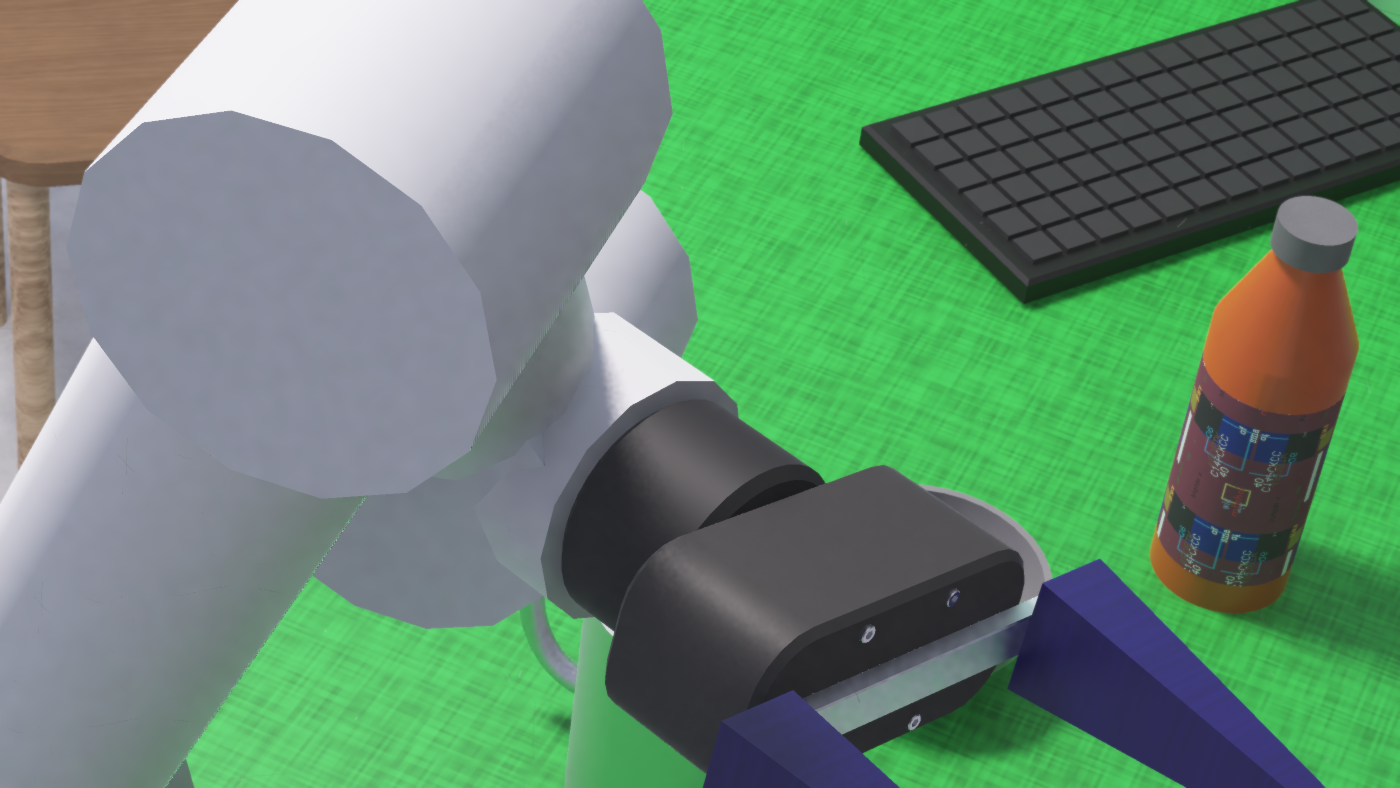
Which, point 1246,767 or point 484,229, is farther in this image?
point 1246,767

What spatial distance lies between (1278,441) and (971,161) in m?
0.30

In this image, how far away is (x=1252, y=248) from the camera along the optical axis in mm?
1467

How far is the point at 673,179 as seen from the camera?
1461 mm

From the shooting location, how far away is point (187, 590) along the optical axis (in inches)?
29.75

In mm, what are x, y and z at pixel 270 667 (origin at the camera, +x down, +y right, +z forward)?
(102, -161, 1200)

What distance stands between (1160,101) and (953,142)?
0.12 meters

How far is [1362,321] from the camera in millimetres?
1434

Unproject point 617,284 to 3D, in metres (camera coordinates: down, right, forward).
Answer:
(-0.030, -0.023, 0.889)

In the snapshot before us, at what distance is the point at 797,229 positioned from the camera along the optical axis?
4.730 feet

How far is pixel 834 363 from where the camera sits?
4.501 ft

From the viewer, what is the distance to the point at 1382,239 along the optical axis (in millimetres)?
1483

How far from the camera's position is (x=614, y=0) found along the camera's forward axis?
0.71m

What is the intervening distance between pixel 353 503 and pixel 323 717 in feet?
1.46

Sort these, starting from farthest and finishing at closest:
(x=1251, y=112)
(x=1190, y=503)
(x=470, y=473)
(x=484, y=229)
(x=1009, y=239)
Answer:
(x=1251, y=112) > (x=1009, y=239) > (x=1190, y=503) > (x=470, y=473) > (x=484, y=229)

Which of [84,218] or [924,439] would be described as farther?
[924,439]

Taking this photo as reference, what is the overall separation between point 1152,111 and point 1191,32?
81 mm
